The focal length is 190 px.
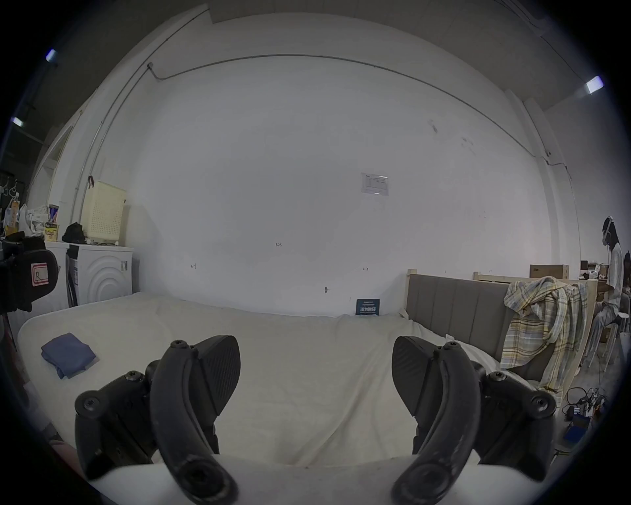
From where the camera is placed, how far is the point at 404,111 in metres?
1.376

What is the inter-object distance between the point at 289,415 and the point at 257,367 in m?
0.226

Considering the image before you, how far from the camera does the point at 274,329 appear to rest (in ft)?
2.855

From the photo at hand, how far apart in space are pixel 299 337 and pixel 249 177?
1.124 metres

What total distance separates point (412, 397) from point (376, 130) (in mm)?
1769

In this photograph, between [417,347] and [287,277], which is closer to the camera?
[417,347]

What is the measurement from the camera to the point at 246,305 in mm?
1202

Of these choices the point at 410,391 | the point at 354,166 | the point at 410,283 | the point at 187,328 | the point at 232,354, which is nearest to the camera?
the point at 410,391

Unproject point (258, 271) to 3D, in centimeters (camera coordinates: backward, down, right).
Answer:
(-122.1, 12.8, -38.8)

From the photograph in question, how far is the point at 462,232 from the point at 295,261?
1485mm

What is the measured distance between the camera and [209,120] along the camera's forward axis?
4.073ft

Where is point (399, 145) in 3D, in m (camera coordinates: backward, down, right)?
(-1.346, -0.930, 0.728)

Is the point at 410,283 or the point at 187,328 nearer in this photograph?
the point at 187,328

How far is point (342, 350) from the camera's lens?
675mm

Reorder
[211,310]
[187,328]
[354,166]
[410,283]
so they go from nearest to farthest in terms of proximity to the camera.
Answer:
1. [187,328]
2. [211,310]
3. [410,283]
4. [354,166]

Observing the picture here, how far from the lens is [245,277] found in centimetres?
121.3

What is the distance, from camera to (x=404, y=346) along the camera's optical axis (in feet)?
0.310

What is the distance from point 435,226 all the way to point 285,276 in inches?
49.19

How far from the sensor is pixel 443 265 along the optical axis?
1322 mm

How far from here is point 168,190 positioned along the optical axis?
1.199 metres

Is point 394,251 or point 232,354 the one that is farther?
point 394,251

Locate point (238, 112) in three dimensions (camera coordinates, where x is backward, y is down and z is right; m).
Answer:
(-1.261, -1.239, -0.687)

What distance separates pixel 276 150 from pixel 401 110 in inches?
51.79
